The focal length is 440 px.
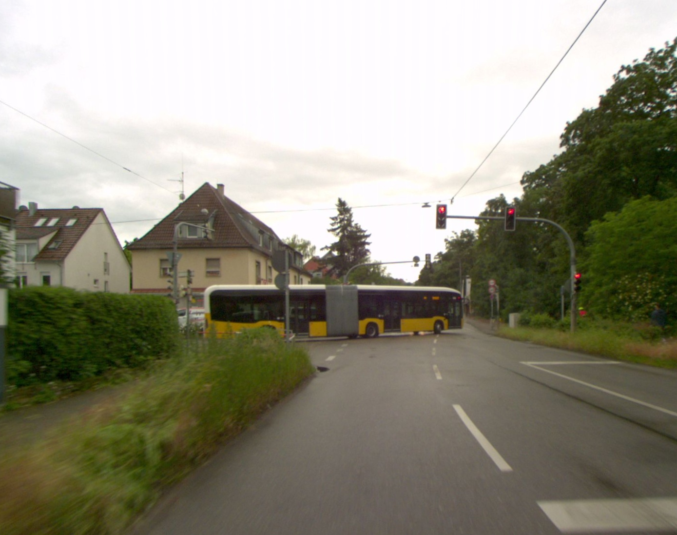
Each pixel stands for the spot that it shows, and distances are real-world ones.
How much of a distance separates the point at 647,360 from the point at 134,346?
13.8 metres

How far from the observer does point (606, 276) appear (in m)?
27.4

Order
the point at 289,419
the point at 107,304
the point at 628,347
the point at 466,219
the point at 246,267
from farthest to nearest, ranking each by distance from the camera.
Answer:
the point at 246,267
the point at 466,219
the point at 628,347
the point at 107,304
the point at 289,419

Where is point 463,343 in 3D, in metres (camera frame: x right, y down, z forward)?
(6.43, 3.84, 21.60)

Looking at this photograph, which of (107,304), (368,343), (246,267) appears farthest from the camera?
(246,267)

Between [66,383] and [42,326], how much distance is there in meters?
1.39

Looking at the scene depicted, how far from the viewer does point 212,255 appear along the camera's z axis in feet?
129

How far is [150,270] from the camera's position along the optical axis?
131ft

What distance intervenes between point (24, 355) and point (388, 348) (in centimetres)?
1389

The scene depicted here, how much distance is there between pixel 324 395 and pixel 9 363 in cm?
539

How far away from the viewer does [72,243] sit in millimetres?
41931

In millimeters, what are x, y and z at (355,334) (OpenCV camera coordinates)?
(1199, 4108, 26797)

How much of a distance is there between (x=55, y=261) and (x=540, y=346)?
1561 inches

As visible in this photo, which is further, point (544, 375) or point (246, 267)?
point (246, 267)

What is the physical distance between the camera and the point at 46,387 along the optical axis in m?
8.48

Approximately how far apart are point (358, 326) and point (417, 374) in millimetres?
15105

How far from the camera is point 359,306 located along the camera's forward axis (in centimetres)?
2707

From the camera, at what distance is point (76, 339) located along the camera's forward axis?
898 cm

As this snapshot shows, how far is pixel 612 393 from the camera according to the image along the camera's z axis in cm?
786

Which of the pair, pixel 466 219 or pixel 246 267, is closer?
pixel 466 219

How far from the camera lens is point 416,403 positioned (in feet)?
25.9

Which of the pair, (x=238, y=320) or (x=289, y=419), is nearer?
(x=289, y=419)

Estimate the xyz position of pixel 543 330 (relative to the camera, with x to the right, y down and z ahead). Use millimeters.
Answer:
(11441, 3461, 23235)
